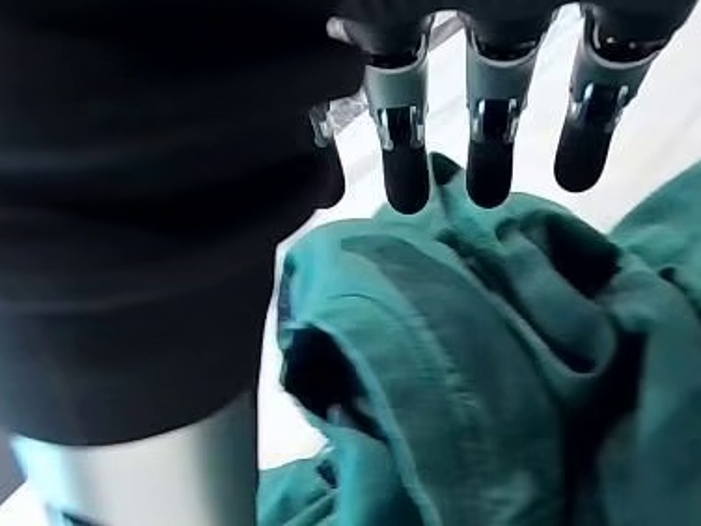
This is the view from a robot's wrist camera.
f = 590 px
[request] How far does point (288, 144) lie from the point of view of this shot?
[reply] 6.5 centimeters
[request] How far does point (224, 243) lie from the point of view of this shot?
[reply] 6.2 centimeters
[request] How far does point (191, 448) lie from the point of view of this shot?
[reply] 7.2 centimeters
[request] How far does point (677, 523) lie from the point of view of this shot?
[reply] 9.8 centimeters
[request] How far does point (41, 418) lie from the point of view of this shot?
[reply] 6.7 centimeters
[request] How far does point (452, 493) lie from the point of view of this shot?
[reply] 10.6 centimeters
